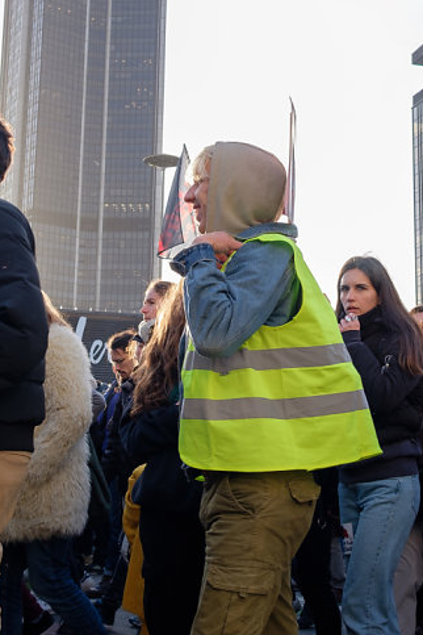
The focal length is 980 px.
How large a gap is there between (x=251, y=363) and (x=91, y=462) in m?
2.71

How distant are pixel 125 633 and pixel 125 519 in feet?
6.73

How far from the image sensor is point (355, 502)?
4579 millimetres

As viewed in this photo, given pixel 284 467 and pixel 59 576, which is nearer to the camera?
pixel 284 467

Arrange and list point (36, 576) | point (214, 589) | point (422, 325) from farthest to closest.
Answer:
point (422, 325), point (36, 576), point (214, 589)

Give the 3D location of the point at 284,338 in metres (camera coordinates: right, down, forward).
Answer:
(0.23, 0.06, 3.07)

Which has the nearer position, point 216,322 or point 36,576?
point 216,322

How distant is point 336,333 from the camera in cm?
317

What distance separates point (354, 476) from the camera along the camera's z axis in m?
4.53

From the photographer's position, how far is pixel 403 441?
4.52 meters

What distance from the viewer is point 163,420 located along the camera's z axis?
13.5 ft

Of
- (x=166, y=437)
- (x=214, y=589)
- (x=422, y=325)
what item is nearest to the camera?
(x=214, y=589)

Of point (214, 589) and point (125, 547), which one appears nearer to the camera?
point (214, 589)

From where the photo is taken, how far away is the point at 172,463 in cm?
404

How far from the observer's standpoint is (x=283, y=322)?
3.08 meters

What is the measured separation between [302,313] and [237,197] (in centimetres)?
44

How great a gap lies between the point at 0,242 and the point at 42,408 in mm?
540

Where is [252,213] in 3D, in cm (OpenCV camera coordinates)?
(14, -34, 320)

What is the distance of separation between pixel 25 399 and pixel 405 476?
2.12m

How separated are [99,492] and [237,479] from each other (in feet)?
9.03

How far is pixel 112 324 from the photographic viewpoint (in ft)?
98.2

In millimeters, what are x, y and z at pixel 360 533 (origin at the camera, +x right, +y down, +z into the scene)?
(666, 959, 4428)

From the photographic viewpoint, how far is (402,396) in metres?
4.49
